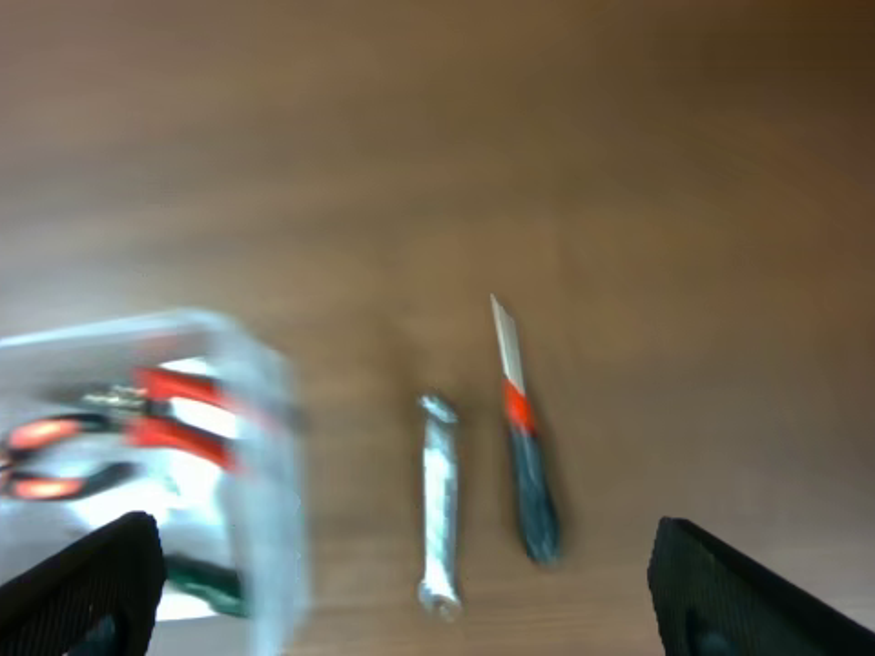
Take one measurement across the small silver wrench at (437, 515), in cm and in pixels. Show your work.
Actual size ≈ 12.7 cm
Edge pixels: (435, 396), (439, 616)
Apparent size = sqrt((439 - 435)^2 + (616 - 396)^2) = 220 px
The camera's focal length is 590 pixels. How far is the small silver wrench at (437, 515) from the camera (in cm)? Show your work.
Depth = focal length * actual size / apparent size = 590 * 12.7 / 220 = 34.1 cm
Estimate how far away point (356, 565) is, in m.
0.352
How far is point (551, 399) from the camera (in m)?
0.346
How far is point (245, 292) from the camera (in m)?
0.382
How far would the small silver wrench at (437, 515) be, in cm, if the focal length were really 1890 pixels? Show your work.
Depth = focal length * actual size / apparent size = 1890 * 12.7 / 220 = 109.1 cm
